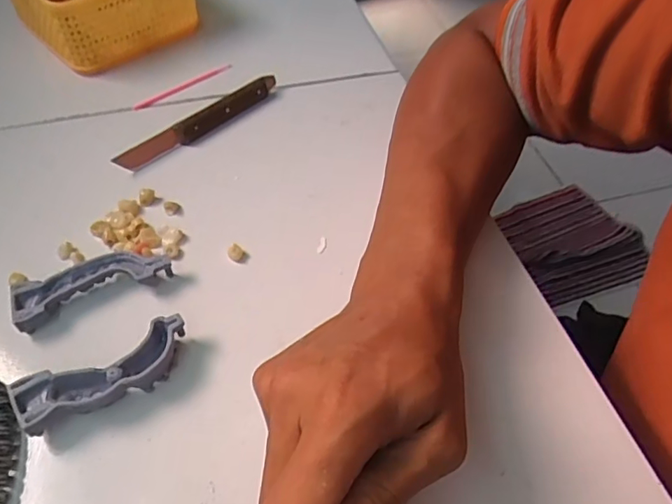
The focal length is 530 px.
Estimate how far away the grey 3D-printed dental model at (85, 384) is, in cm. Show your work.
Endpoints: (14, 411), (185, 333)
Real span ≈ 9.9 cm
Span in pixels = sqrt((185 - 14)^2 + (411 - 333)^2) = 188 px
Depth = focal length * real span / span in pixels = 530 * 9.9 / 188 = 27.9 cm
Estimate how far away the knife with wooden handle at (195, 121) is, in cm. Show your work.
Endpoints: (119, 167), (276, 80)
Real span ≈ 14.2 cm
Span in pixels = sqrt((276 - 119)^2 + (167 - 80)^2) = 179 px
Depth = focal length * real span / span in pixels = 530 * 14.2 / 179 = 42.0 cm
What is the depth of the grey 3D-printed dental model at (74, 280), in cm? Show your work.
Endpoints: (11, 314), (170, 260)
Real span ≈ 10.0 cm
Span in pixels = sqrt((170 - 11)^2 + (314 - 260)^2) = 168 px
Depth = focal length * real span / span in pixels = 530 * 10.0 / 168 = 31.5 cm
